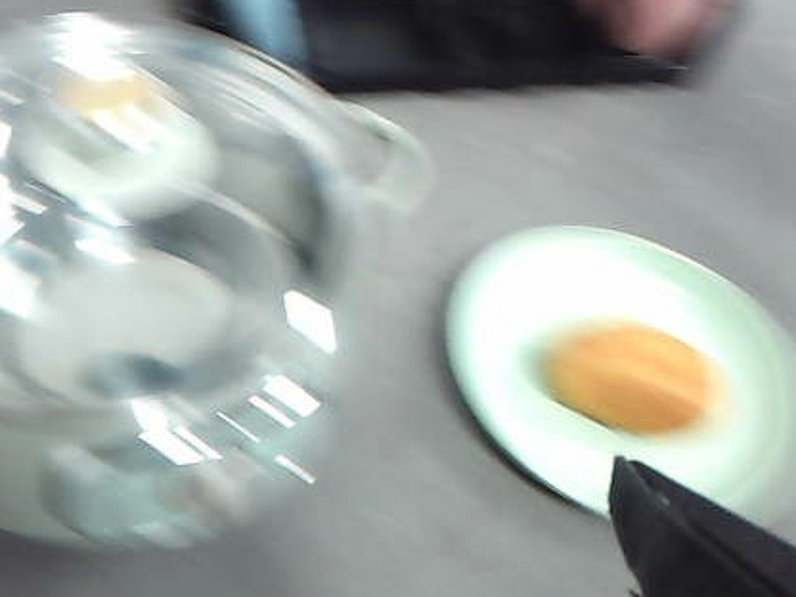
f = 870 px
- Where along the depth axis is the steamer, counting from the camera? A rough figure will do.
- Around 49 centimetres
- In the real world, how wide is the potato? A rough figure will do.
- Around 6 centimetres
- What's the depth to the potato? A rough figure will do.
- Around 48 centimetres
